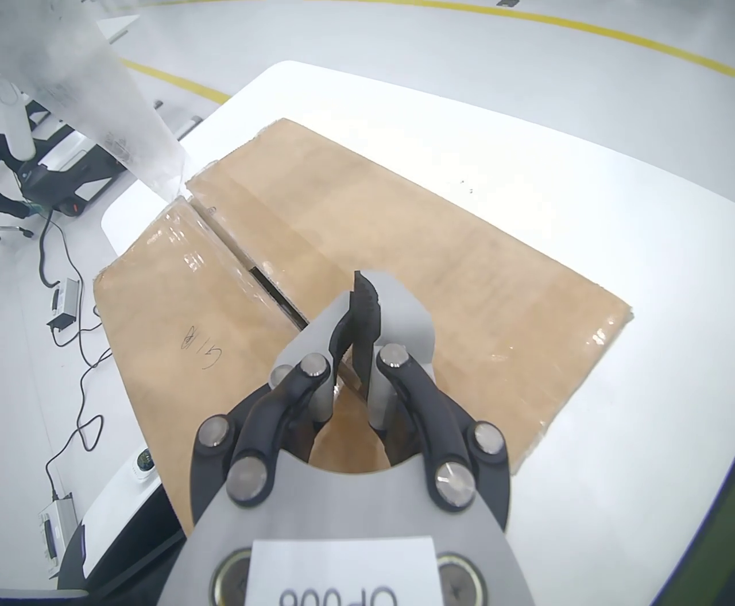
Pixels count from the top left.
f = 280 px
Q: Check: the closed cardboard box near [458, 276] nearer than 10 cm to camera?
A: No
Q: Check whether the surface at [235, 32] lies at a greater depth than the surface at [229, 240].
A: Yes
Q: Taking depth into account, what's the distance between the surface at [583, 430] and the closed cardboard box near [458, 276] (centimetres)?
A: 22.0
Q: Could you check if the dark slit near [270, 287] is closer to the camera than 10 cm?
A: No
Q: From where the camera stands, is the surface at [453, 28] or the surface at [283, 425] closer?
A: surface at [283, 425]
Q: How far away from the viewer does the surface at [583, 430] sit (centimetres)?
A: 23.7
Q: the depth at the surface at [406, 143] (centimetres)?
A: 43.5
